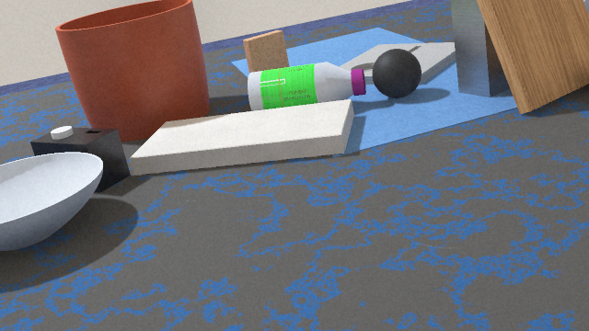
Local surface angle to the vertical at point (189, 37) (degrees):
1
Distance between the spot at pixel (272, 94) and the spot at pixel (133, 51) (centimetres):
16.7
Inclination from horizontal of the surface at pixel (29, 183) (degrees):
41
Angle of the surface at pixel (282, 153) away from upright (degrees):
0
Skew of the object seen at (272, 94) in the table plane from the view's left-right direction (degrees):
8
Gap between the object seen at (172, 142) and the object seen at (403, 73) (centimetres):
4.4
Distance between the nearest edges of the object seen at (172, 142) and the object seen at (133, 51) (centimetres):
2.0
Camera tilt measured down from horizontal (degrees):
21
